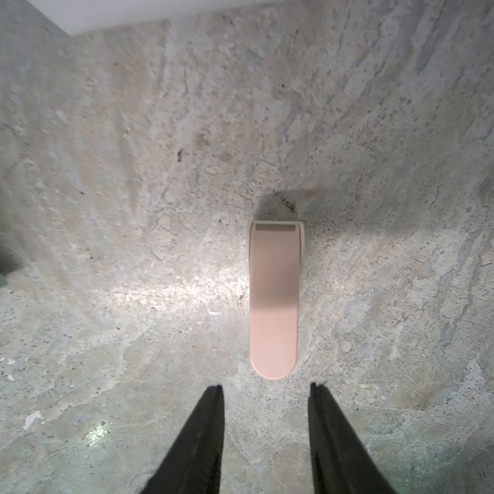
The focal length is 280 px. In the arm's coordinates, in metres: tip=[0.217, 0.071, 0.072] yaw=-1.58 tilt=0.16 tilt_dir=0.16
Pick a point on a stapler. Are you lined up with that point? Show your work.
Stapler: pixel (274, 299)
Going straight down, the gripper lands at: (264, 341)
Offset right in the image ≈ 0.004 m
Offset up in the image ≈ 0.018 m
Image right, in the arm's axes = (cos(yaw), sin(yaw)) = (cos(-1.58), sin(-1.58)) = (-0.009, -1.000)
Image up, in the arm's axes = (-sin(yaw), cos(yaw)) = (1.000, -0.009)
Move = offset right × image right + offset up × image up = 0.004 × (-0.009, -1.000) + 0.018 × (1.000, -0.009) = (0.018, -0.004) m
Goal = tip + move = (0.217, 0.071) + (0.018, -0.004) = (0.235, 0.067) m
Length of the move = √(0.018² + (-0.004)²) = 0.018 m
Lined up (within 0.02 m)? 0.018 < 0.02, so yes
